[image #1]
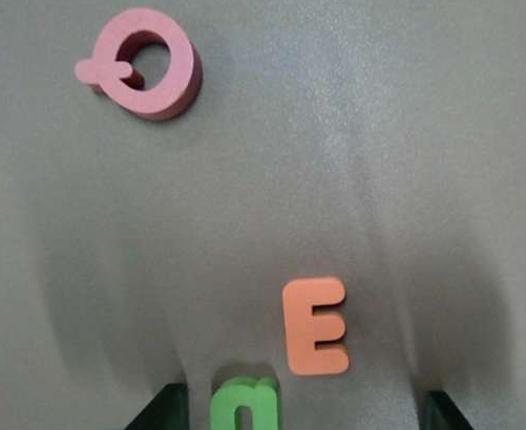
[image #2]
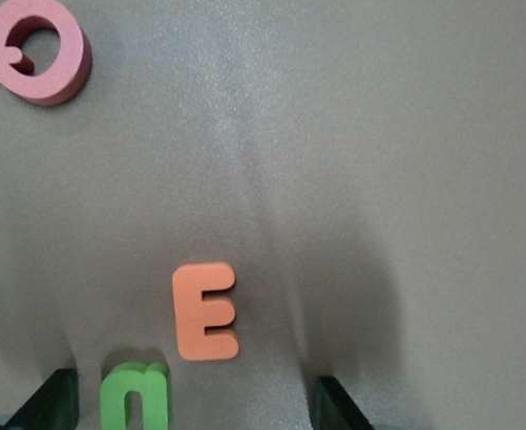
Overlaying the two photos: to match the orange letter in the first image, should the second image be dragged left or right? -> right
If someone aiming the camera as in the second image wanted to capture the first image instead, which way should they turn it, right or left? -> left
